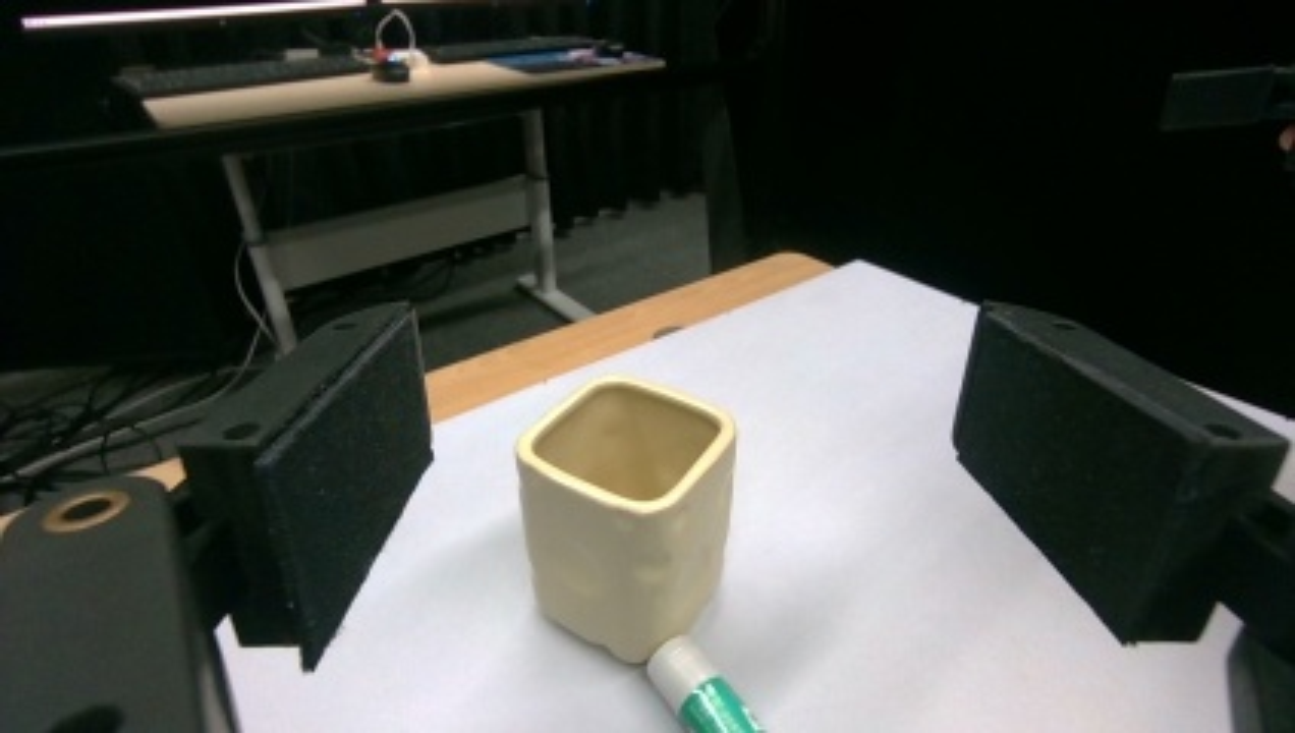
Q1. How long is it, the cup?
A1. 134 mm

Q2. Roughly how far is the cup located at (627, 514) from the glue stick located at (704, 694) in the actual scene?
A2. 89 mm

Q3. narrower than 50 mm, the cup?
A3. no

Q4. Give me the range from the camera to the glue stick.
A4. 280 mm

